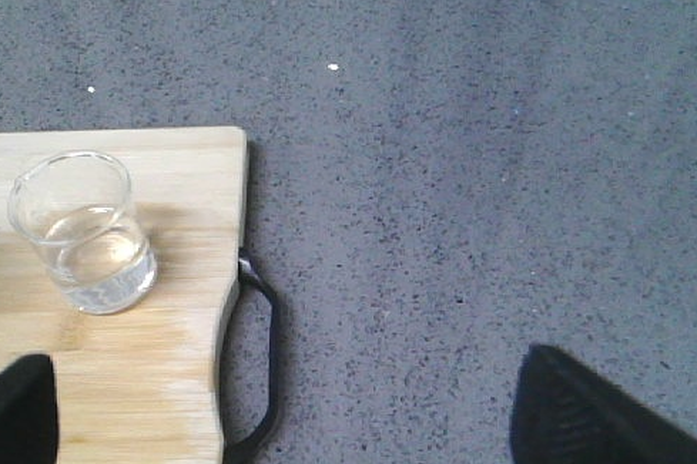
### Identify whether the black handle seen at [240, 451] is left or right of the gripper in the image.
Left

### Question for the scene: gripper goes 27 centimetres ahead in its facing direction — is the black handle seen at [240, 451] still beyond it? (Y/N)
N

